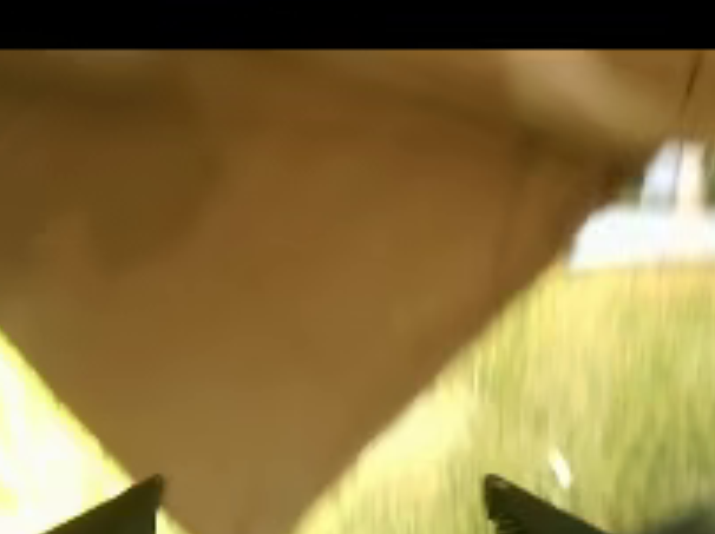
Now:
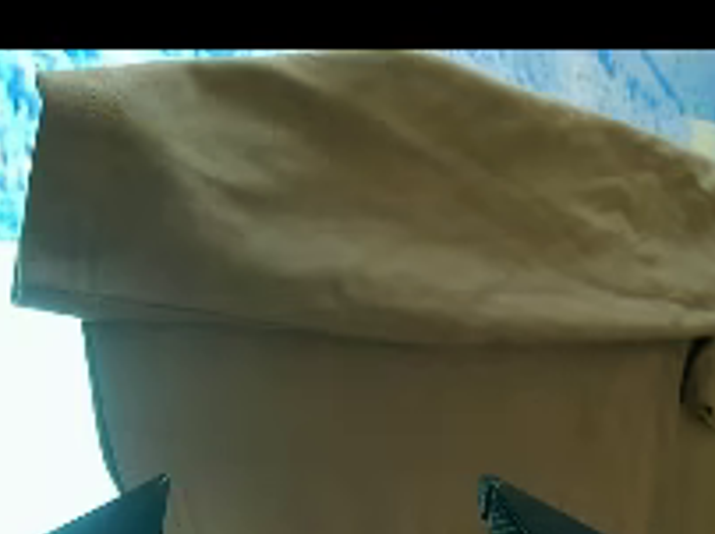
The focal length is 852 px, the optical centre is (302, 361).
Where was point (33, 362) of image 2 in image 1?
out of view
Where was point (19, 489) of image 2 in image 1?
out of view
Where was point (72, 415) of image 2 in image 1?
out of view
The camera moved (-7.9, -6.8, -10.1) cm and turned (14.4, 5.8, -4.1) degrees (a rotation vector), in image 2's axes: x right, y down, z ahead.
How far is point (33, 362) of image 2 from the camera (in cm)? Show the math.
Match in image 1: out of view, so can't triangulate
Estimated depth: about 25.2 cm
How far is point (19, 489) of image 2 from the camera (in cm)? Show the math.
Match in image 1: out of view, so can't triangulate
Estimated depth: about 24.7 cm
